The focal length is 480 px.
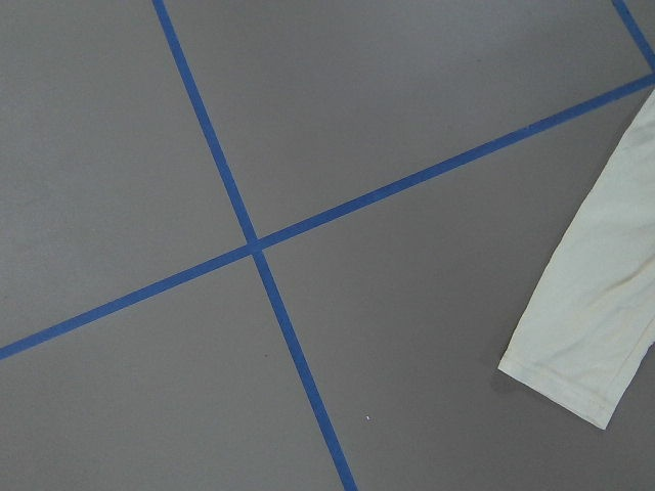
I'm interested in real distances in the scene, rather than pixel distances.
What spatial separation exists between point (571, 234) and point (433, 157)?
5.33 inches

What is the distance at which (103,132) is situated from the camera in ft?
1.470

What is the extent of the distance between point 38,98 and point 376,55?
326 mm

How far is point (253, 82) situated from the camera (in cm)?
44.8

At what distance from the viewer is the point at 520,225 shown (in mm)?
413

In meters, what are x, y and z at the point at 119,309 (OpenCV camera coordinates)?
(-0.184, 0.054, 0.420)

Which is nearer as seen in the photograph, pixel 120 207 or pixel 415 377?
pixel 415 377

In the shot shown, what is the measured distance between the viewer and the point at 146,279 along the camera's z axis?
423 mm

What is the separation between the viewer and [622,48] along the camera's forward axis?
17.06 inches

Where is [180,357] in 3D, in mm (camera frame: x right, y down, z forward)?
(-127, 94, 410)

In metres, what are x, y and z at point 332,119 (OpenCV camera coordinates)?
(0.004, -0.119, 0.438)

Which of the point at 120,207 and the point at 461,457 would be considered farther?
the point at 120,207

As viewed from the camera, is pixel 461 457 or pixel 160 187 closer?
pixel 461 457

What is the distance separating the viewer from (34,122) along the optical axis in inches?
17.86

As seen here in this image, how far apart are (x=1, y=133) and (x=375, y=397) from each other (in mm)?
426

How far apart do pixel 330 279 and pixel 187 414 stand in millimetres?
166

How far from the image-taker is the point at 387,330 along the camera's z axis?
0.405 metres

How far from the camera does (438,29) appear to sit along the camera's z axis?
0.446 metres

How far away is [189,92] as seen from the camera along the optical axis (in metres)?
0.450

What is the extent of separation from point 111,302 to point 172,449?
0.452 feet

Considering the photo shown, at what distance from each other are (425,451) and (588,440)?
131mm
